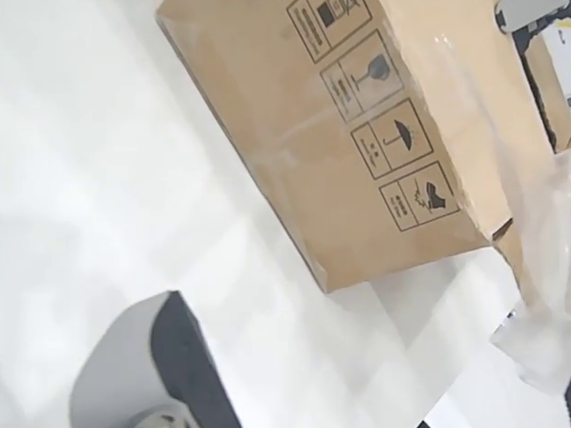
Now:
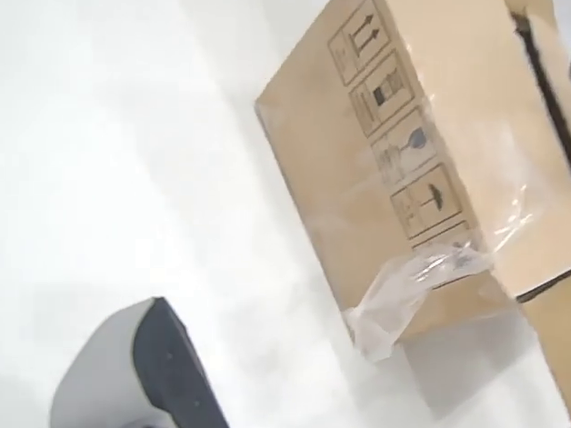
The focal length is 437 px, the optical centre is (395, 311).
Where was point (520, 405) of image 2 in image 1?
[458, 304]
